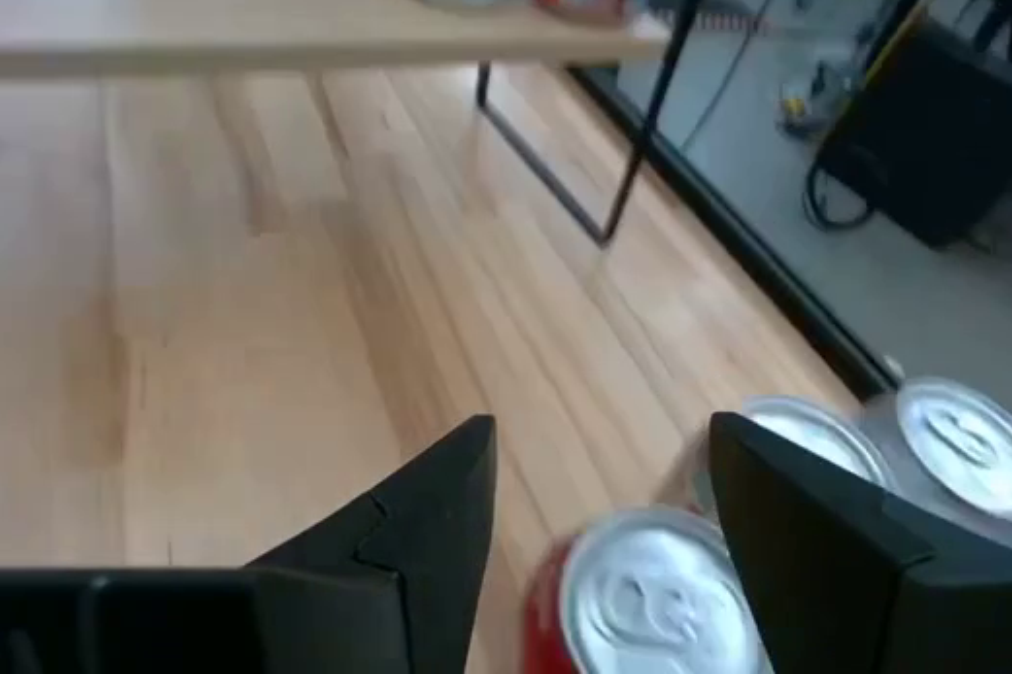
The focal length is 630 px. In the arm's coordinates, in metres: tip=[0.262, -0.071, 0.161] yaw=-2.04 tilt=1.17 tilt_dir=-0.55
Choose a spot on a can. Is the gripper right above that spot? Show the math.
Can: pixel (972, 467)
Going straight down, the gripper lands at: (543, 579)
Error right in the image ≈ 0.143 m
Error up in the image ≈ 0.050 m
Image right, in the arm's axes = (cos(yaw), sin(yaw)) = (cos(-2.04), sin(-2.04)) = (-0.452, -0.892)
Image up, in the arm's axes = (-sin(yaw), cos(yaw)) = (0.892, -0.452)
Move = error right · image right + error up · image up = 0.143 · (-0.452, -0.892) + 0.050 · (0.892, -0.452) = (-0.020, -0.150) m
Target = tip + move = (0.262, -0.071) + (-0.020, -0.150) = (0.242, -0.221) m
Length of the move = √((-0.020)² + (-0.150)²) = 0.151 m
Lined up (within 0.02 m)? 0.151 ≥ 0.02, so no
